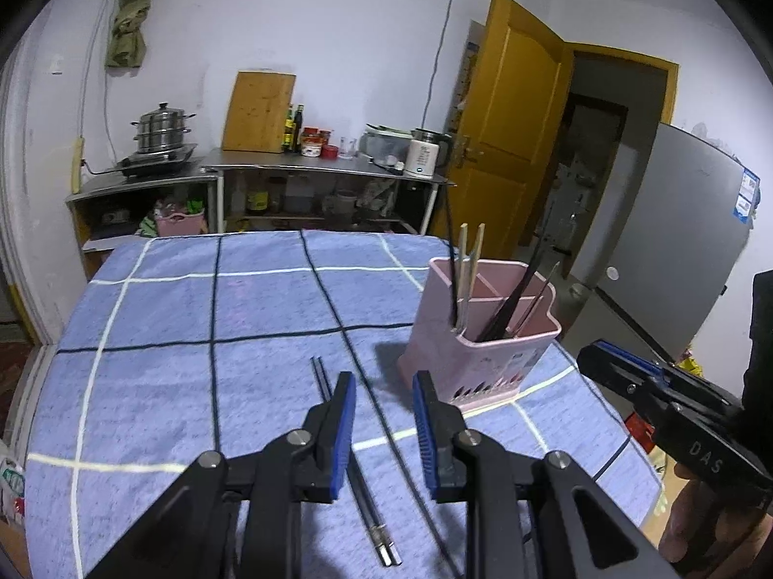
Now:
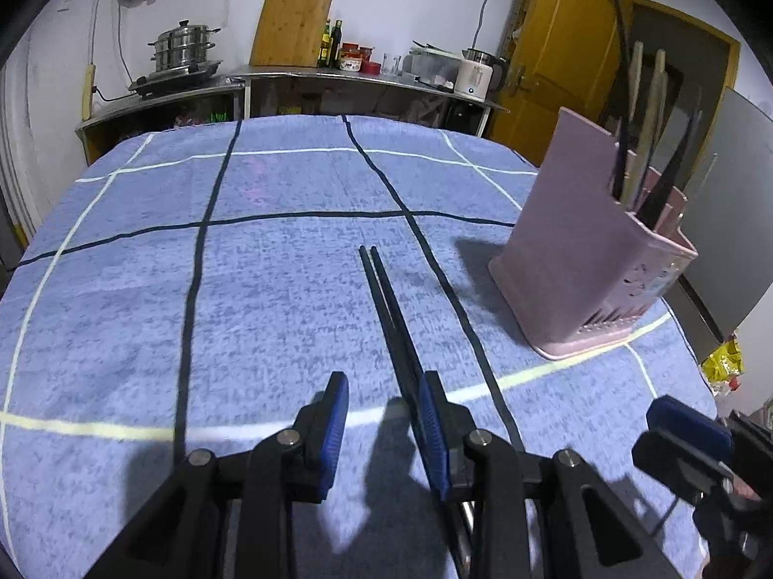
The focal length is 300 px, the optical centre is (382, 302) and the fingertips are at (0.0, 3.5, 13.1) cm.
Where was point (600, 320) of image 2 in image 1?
[469, 392]
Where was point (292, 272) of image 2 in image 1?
[271, 376]
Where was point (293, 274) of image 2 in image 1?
[272, 378]
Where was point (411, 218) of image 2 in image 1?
[344, 332]
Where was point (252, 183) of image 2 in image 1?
[237, 307]
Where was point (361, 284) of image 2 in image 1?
[312, 382]
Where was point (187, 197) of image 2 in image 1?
[193, 317]
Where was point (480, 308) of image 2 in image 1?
[386, 392]
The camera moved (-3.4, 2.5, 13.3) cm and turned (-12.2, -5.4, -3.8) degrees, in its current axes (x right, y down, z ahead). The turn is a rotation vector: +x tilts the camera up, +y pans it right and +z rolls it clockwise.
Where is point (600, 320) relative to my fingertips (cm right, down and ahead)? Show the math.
In image 1: (469, 392)
Lens distortion: too large to triangulate
Depth by eye ~ 16.4 cm
Right of the camera ~ 14.8 cm
Down from the camera ~ 1.2 cm
From the fingertips = (right, down, depth) - fingertips = (14.8, 1.2, 16.4) - (0.0, 3.5, 13.1) = (14.8, -2.3, 3.3) cm
Would the fingertips close on that exact spot? no
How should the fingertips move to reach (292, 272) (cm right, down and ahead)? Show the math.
In image 1: (271, 376)
Lens distortion: too large to triangulate
Depth by eye ~ 18.2 cm
Right of the camera ~ -5.6 cm
Down from the camera ~ -1.9 cm
From the fingertips = (right, down, depth) - fingertips = (-5.6, -1.9, 18.2) - (0.0, 3.5, 13.1) = (-5.6, -5.4, 5.1) cm
Would the fingertips close on that exact spot? no
